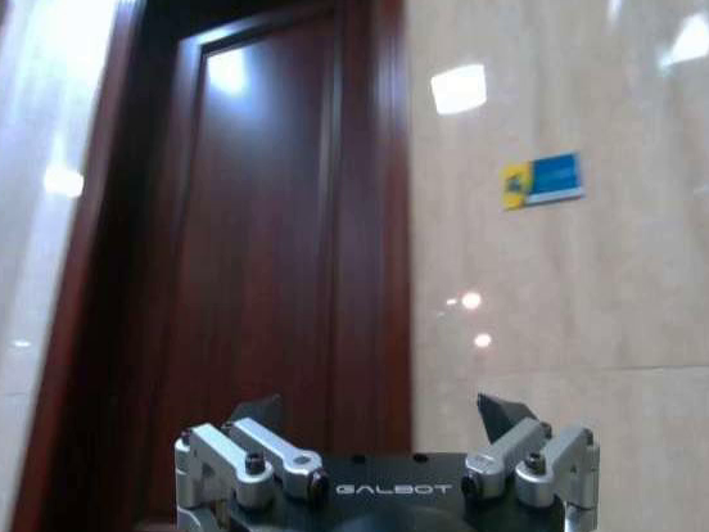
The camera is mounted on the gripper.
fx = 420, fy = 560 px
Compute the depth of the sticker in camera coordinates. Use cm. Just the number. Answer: 62.3
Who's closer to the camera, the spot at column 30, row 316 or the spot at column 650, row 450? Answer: spot at column 650, row 450
